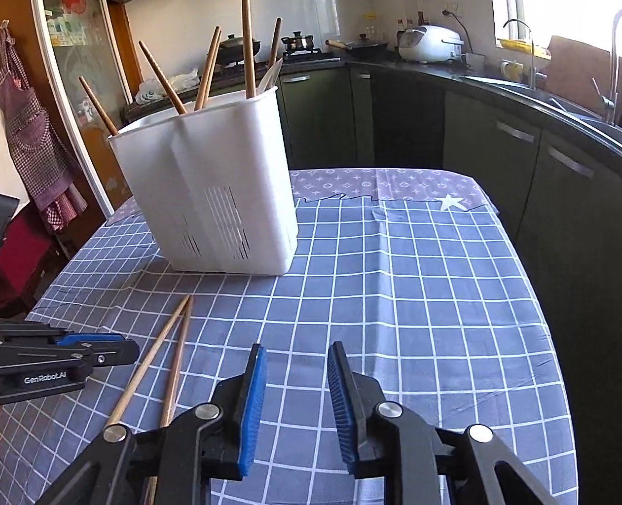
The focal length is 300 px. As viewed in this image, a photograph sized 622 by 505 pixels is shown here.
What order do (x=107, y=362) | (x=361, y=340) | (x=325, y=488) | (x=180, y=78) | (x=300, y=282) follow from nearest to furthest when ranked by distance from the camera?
(x=325, y=488) → (x=107, y=362) → (x=361, y=340) → (x=300, y=282) → (x=180, y=78)

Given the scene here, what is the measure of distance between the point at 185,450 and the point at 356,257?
9.46 inches

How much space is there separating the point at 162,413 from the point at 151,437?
14.1 centimetres

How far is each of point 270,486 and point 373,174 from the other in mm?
387

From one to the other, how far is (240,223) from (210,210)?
0.089 feet

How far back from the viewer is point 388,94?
1190mm

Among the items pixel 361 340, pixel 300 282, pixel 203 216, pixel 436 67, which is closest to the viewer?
pixel 361 340

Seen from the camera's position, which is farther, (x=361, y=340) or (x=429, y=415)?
(x=361, y=340)

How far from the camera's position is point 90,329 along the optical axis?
24.8 cm

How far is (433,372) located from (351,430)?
5.61 inches

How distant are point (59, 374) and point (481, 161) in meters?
0.966

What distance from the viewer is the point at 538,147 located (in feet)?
1.720

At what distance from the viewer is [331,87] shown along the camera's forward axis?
1.552 metres

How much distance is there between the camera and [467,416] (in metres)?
0.154

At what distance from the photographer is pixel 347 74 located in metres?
1.516

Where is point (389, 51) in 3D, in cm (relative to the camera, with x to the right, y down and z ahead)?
(51.3, -129.3, 158.9)

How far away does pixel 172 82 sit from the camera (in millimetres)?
1502

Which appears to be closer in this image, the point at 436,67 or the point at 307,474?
the point at 307,474

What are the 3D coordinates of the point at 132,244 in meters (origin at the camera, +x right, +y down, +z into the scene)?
(-0.241, -0.016, 0.363)

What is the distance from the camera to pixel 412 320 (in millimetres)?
221

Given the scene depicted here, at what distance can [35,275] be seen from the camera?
3.128ft

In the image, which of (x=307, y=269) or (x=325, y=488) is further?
(x=307, y=269)

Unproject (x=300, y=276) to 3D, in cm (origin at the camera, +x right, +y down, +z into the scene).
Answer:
(-0.9, 2.2, 27.3)
